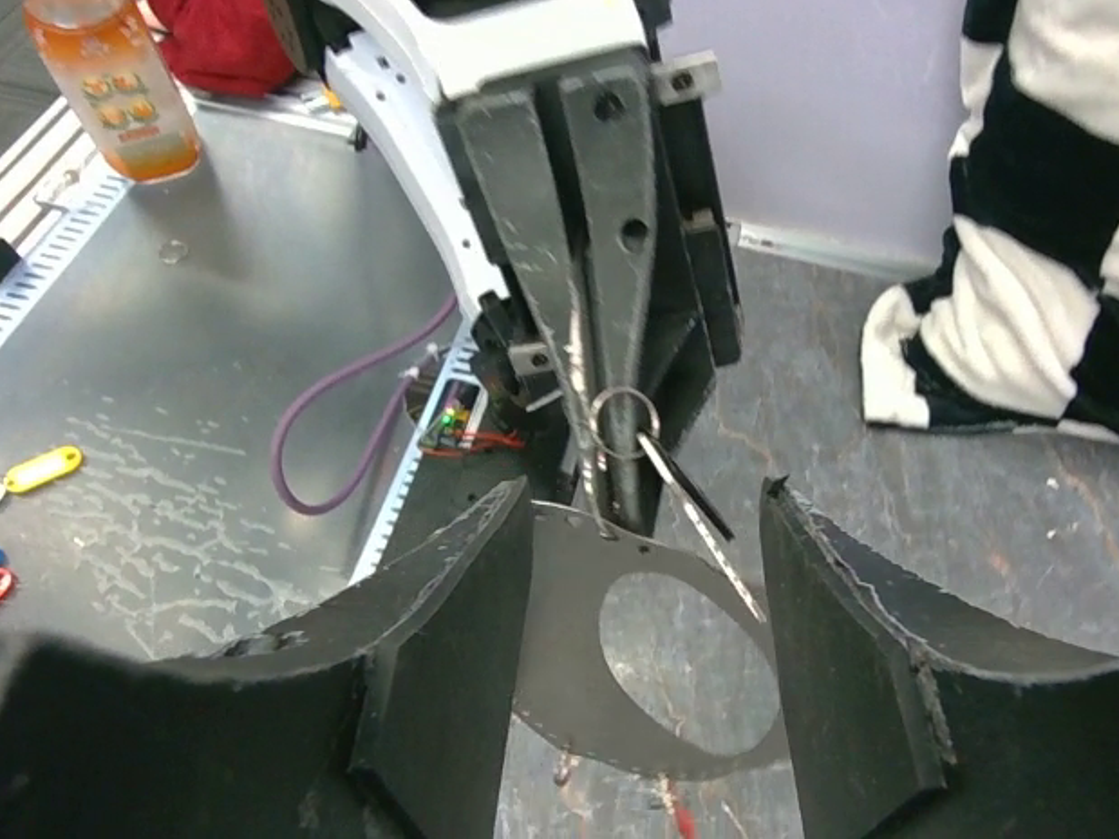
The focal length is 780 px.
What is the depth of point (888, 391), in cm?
65.9
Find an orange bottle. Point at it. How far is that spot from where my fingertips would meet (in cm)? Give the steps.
Where the fingertips would meet: at (645, 495), depth ≈ 15.0 cm
Orange bottle: at (91, 35), depth ≈ 59.4 cm
Forward = object depth - fingertip depth = 59.4 - 15.0 = 44.4 cm
Right of the fingertips ≈ -43.0 cm
Down from the fingertips ≈ -30.2 cm
Total distance = sqrt(forward^2 + right^2 + down^2) = sqrt(44.4^2 + (-43.0)^2 + (-30.2)^2) = 68.8 cm
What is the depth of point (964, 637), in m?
0.075
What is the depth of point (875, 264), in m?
0.753
